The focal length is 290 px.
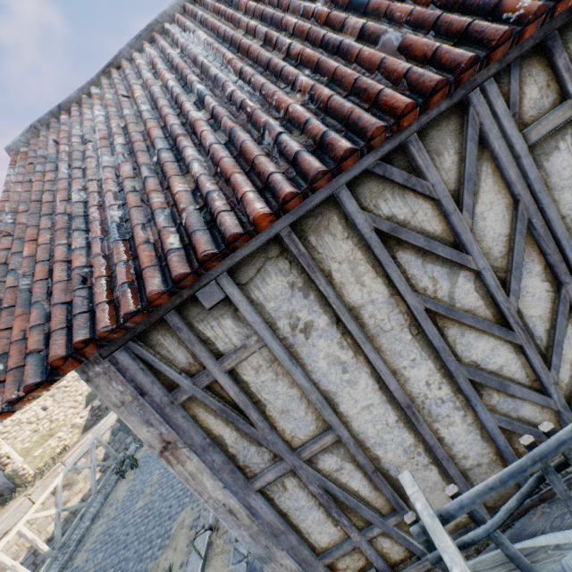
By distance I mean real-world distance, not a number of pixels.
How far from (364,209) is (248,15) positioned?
106 inches

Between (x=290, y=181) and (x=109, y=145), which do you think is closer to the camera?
(x=290, y=181)

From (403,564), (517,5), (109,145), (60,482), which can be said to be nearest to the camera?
(517,5)

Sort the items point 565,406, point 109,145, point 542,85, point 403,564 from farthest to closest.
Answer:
point 109,145, point 403,564, point 565,406, point 542,85

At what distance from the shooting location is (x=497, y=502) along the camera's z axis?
87.0 inches

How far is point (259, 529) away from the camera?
217 cm

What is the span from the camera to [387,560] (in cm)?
229

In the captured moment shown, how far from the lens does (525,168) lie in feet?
5.51

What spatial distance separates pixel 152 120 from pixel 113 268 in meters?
1.61

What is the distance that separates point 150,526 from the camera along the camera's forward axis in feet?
16.4

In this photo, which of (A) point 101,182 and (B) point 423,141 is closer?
(B) point 423,141

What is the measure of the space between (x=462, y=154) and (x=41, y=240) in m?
3.24

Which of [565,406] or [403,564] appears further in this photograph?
[403,564]

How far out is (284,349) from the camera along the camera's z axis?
1882 mm

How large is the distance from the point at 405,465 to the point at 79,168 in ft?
13.1

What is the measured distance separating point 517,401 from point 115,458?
998cm

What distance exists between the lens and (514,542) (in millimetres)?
2086

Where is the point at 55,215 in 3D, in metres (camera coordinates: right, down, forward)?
(-2.17, -0.66, 2.70)

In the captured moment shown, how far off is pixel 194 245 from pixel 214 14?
3362mm

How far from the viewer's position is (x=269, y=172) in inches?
64.4

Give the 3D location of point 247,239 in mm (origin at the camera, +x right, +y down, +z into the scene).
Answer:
(-222, -263, 1636)

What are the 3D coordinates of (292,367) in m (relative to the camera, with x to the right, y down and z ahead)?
(0.04, 0.54, 1.89)

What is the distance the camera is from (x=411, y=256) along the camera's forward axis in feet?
5.90
